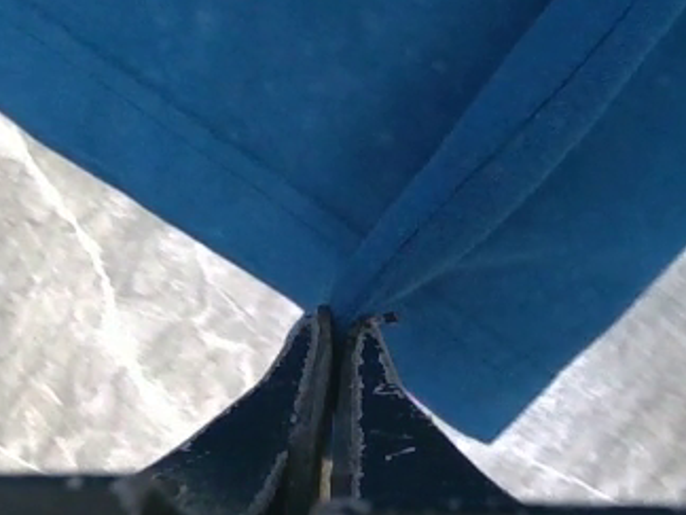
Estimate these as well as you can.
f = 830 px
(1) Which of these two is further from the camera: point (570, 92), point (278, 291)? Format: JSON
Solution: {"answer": "point (278, 291)"}
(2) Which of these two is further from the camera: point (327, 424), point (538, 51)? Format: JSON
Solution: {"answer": "point (538, 51)"}
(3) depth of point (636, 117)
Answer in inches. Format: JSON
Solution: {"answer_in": 7.3}
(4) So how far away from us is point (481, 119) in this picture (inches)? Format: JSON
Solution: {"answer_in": 7.4}
